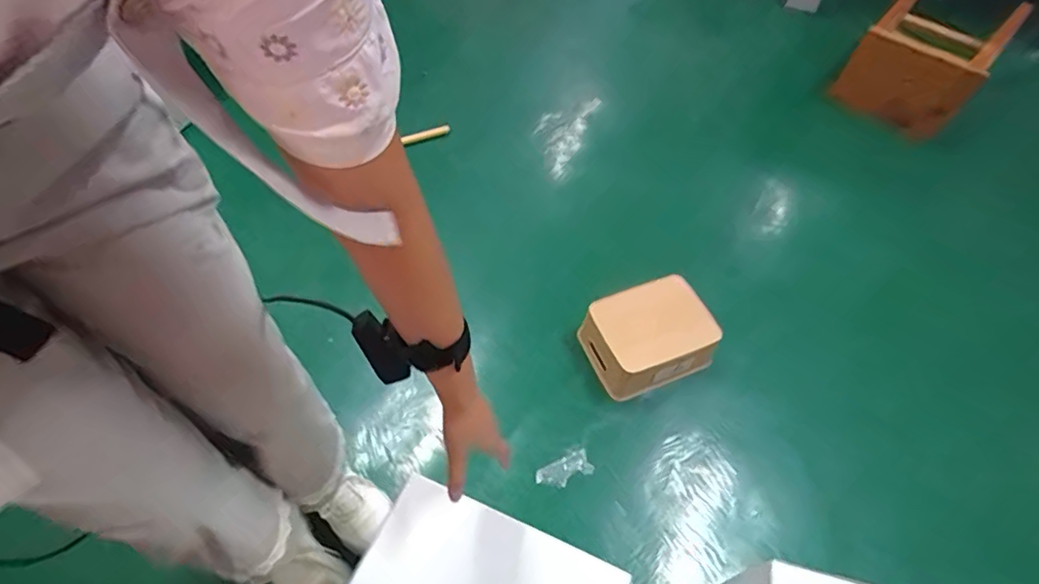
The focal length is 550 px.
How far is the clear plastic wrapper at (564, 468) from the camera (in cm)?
104.0
